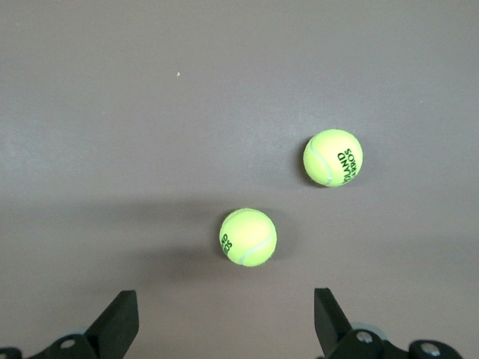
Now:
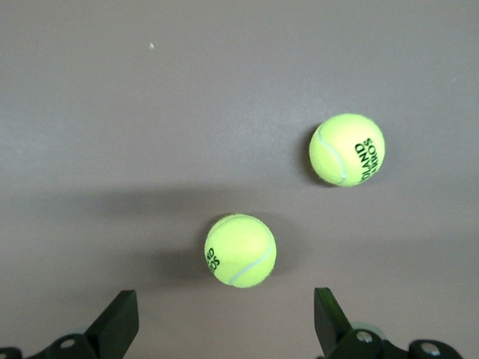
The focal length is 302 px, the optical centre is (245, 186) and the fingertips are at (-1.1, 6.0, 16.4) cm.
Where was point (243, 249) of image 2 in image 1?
[250, 234]
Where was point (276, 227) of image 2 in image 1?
[276, 219]
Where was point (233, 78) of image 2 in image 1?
[243, 99]
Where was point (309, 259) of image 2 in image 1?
[303, 246]
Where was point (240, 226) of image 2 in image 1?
[248, 217]
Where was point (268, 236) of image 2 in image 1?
[270, 225]
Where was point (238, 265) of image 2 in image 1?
[246, 247]
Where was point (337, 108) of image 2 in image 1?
[326, 123]
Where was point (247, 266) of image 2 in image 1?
[253, 248]
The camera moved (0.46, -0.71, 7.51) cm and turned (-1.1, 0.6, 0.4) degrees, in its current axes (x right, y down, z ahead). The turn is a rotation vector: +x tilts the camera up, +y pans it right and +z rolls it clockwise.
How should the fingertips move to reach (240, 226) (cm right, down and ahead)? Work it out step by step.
Same point in image 1: (248, 217)
Lens distortion: small
With the camera's turn undone = (248, 217) rotated by (1.1, -0.6, -0.4) degrees = (245, 211)
Shift in y = 211 − 226 = -15 px
Pixels from centre = 211 − 186 = 25 px
Depth = (focal length × move down − pixels from centre × move ahead) / shift = (302 × (-0.71) − 25 × 7.51) / (-15) = (-214.42 − 187.75) / (-15) = -402.17 / (-15) = 26.8 cm
Right of the camera = (x − centre x) × depth / focal length = (240 − 245) × 26.8 / 302 = -0.4 cm
Down from the camera = (y − centre y) × depth / focal length = (226 − 186) × 26.8 / 302 = 3.5 cm
From the fingertips = (right, down, depth) − fingertips = (-0.4, 3.5, 26.8) − (-1.1, 6.0, 16.4) = (0.7, -2.5, 10.4) cm
Would the fingertips close on that exact spot? no
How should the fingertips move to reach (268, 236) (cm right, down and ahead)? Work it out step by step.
Same point in image 1: (270, 225)
Lens distortion: small
With the camera's turn undone = (270, 225) rotated by (1.1, -0.6, -0.4) degrees = (267, 219)
Shift in y = 219 − 236 = -17 px
Pixels from centre = 219 − 186 = 33 px
Depth = (focal length × move down − pixels from centre × move ahead) / shift = (302 × (-0.71) − 33 × 7.51) / (-17) = (-214.42 − 247.83) / (-17) = -462.25 / (-17) = 27.2 cm
Right of the camera = (x − centre x) × depth / focal length = (268 − 245) × 27.2 / 302 = 2.1 cm
Down from the camera = (y − centre y) × depth / focal length = (236 − 186) × 27.2 / 302 = 4.5 cm
From the fingertips = (right, down, depth) − fingertips = (2.1, 4.5, 27.2) − (-1.1, 6.0, 16.4) = (3.2, -1.5, 10.8) cm
Would the fingertips close on that exact spot? no
